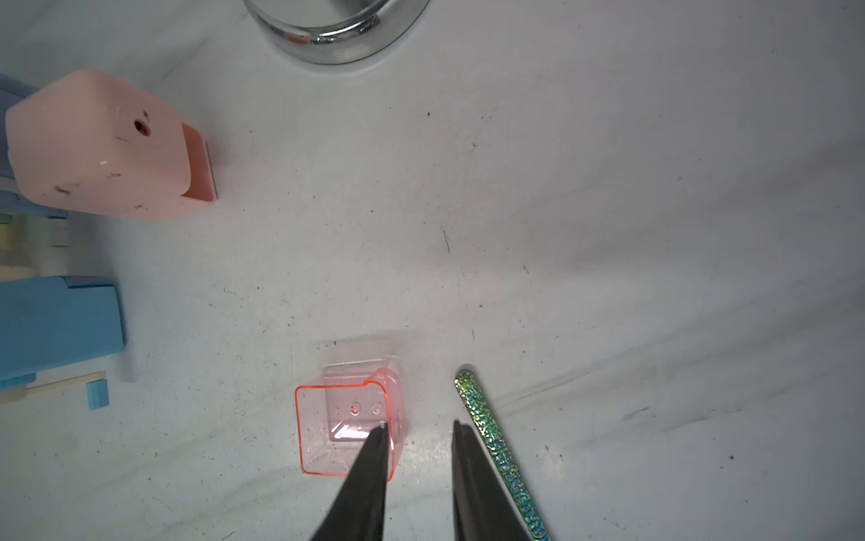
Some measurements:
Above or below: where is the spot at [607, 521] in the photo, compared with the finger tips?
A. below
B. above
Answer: A
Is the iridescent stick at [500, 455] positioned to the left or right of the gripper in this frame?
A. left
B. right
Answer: B
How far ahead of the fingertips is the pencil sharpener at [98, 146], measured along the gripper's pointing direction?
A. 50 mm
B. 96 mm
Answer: B
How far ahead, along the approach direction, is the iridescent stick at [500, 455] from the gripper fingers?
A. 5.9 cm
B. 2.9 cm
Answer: A
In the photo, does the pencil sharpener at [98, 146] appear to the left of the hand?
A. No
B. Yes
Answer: B
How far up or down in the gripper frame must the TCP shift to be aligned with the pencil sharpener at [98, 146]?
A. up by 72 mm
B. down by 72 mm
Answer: A
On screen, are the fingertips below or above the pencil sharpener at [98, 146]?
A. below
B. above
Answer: A
